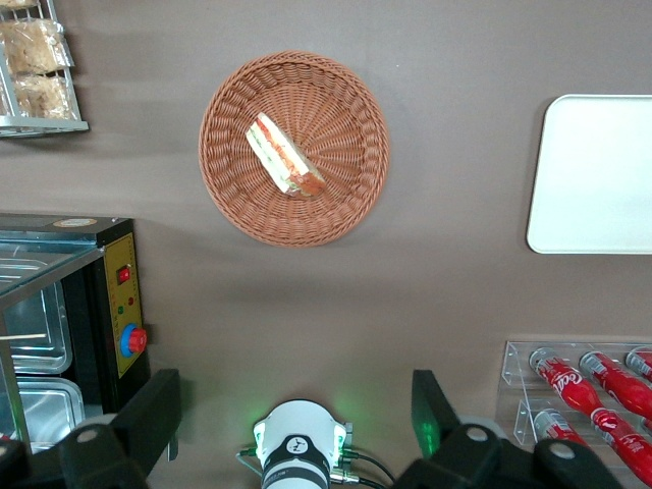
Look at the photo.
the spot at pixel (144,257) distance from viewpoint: 70.9 cm.
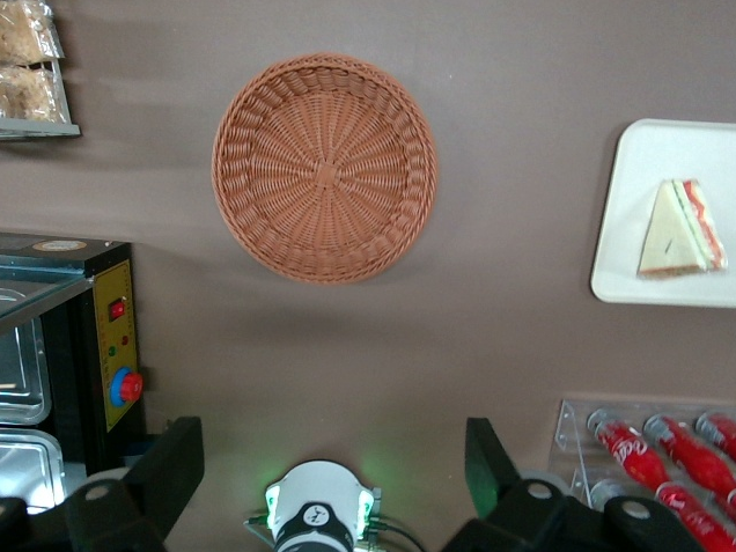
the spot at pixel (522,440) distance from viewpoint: 76.2 cm.
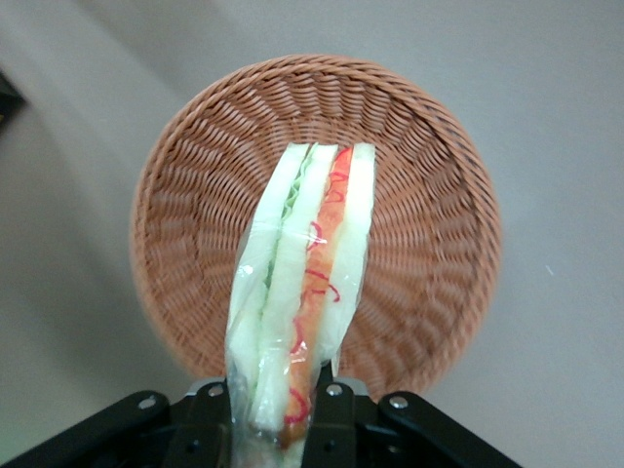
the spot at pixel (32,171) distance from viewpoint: 37.3 cm.
